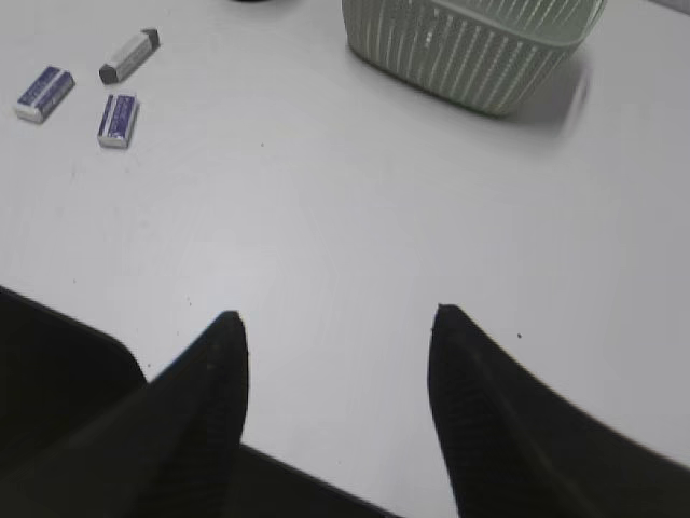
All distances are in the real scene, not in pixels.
The segment joining point <193, 270> and point <618, 164> has a length of 14.2 inches.
Between point <604, 82> and point <480, 242>, the one more in the foreground is point <480, 242>.
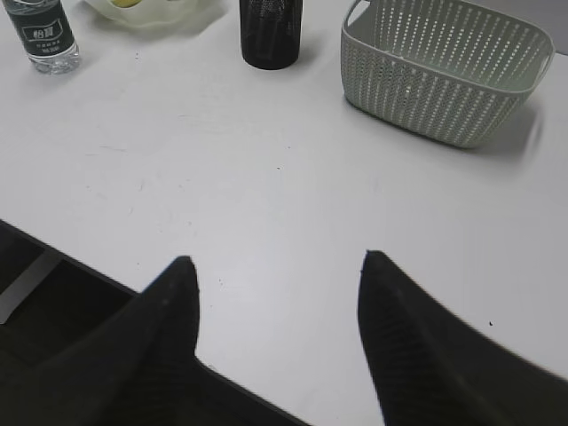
The segment joining point <532, 337> and point <8, 23> has a length of 28.7 inches.
Between point <77, 31> and point <222, 107>, the one more in the foreground is point <222, 107>.
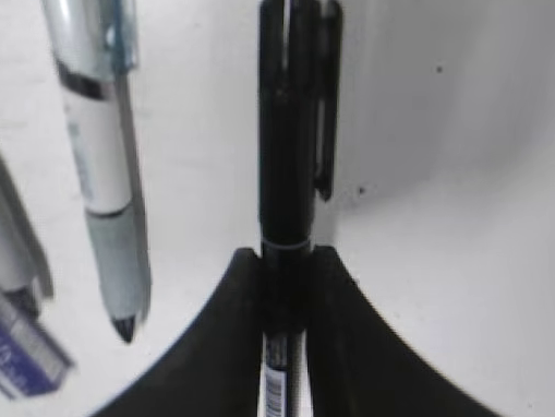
The segment joining point <232, 6> and point <157, 34> has a length of 0.7 inches.
Between point <232, 6> and point <221, 347>, the one more in the foreground is point <221, 347>.
